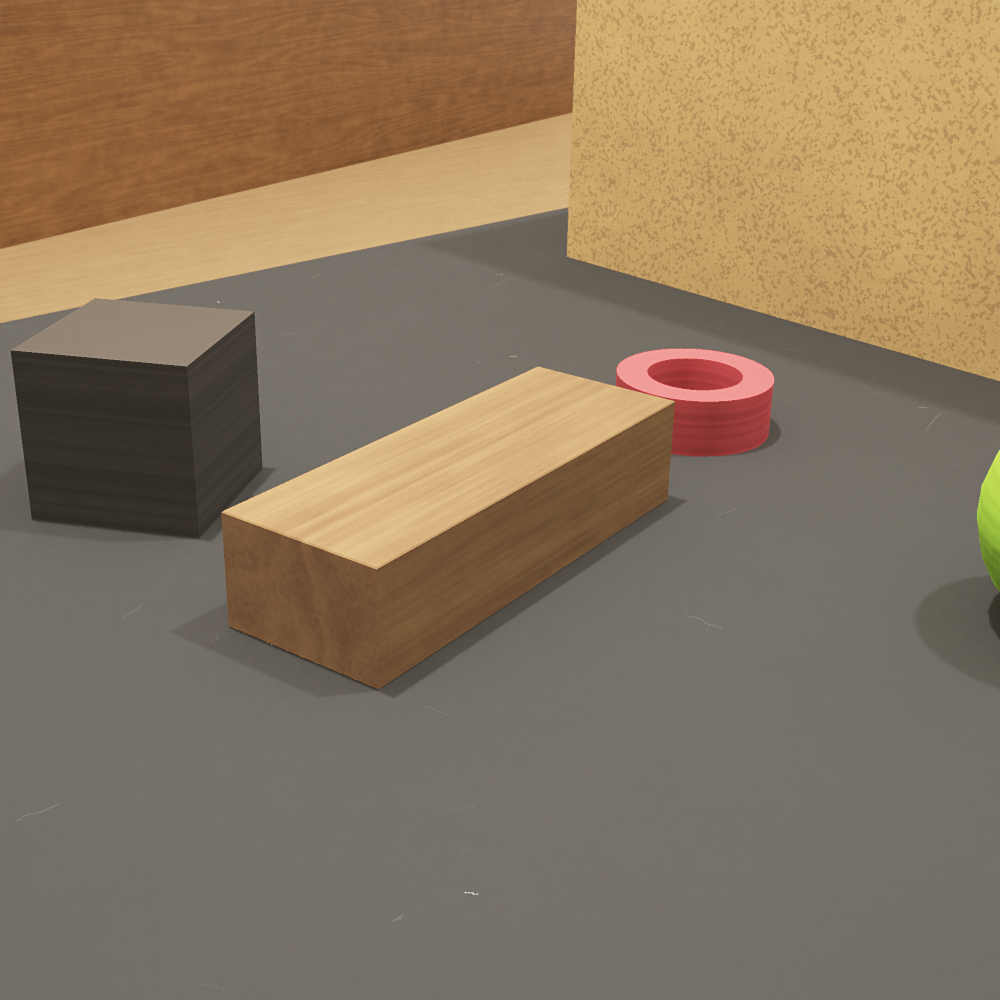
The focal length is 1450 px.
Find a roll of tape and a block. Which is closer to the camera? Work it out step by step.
Roll of tape: pixel (705, 411), depth ~ 46.2 cm
Block: pixel (139, 415), depth ~ 39.4 cm
Depths: 39.4 < 46.2
Closer: block
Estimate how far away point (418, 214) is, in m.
4.303
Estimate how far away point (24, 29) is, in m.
3.740
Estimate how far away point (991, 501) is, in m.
0.353
